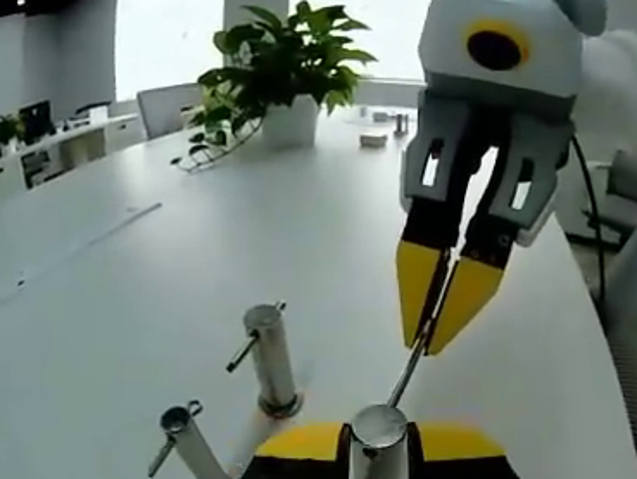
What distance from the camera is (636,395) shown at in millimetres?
172

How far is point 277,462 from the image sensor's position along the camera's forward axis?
82 millimetres

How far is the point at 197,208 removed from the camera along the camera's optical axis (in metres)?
0.505

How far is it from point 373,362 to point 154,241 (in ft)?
1.012

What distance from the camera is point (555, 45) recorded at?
0.349 ft

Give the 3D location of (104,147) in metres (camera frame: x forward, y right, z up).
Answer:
(2.708, -1.879, 0.804)

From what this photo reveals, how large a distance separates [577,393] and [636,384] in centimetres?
6.6

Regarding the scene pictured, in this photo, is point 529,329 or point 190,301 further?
point 190,301

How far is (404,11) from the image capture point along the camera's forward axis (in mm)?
2034

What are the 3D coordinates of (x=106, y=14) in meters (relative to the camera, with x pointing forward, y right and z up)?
(3.184, -2.625, 2.659)

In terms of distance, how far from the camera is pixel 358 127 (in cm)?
115.0

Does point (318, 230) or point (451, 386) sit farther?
point (318, 230)

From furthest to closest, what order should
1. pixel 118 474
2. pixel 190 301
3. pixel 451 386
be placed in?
pixel 190 301, pixel 451 386, pixel 118 474

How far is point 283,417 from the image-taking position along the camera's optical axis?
0.191m

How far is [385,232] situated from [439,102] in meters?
0.246

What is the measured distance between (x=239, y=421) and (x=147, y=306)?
0.154 m

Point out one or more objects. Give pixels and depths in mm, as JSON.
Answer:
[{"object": "potted plant", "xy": [282, 68], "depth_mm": 747}]

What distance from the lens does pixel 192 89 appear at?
65.44 inches
